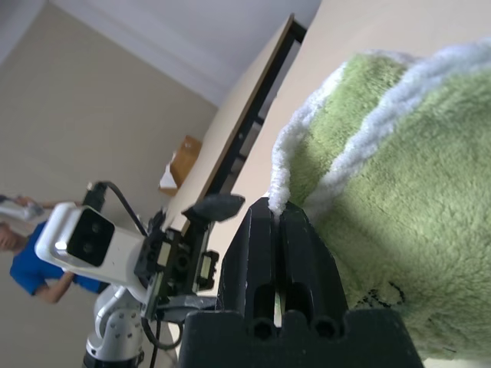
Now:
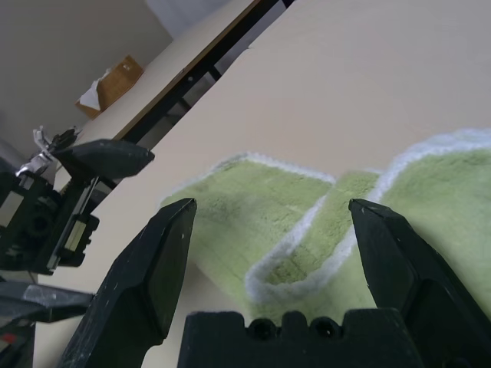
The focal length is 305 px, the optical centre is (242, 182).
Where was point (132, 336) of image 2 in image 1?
on the gripper
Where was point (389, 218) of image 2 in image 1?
on the gripper
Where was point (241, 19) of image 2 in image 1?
[268, 71]
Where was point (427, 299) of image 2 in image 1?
on the gripper
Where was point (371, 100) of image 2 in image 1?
hidden
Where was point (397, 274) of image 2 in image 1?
on the gripper
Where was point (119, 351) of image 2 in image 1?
on the gripper
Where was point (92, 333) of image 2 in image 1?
on the gripper
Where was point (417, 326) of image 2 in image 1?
on the gripper
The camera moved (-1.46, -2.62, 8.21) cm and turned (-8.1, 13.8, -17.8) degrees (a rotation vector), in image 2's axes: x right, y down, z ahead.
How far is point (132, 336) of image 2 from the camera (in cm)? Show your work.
Same point in image 1: it moves with the camera, so can't triangulate
Estimated depth ≈ 7.6 cm
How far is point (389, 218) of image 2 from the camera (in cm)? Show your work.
Same point in image 1: it moves with the camera, so can't triangulate
Estimated depth ≈ 9.9 cm
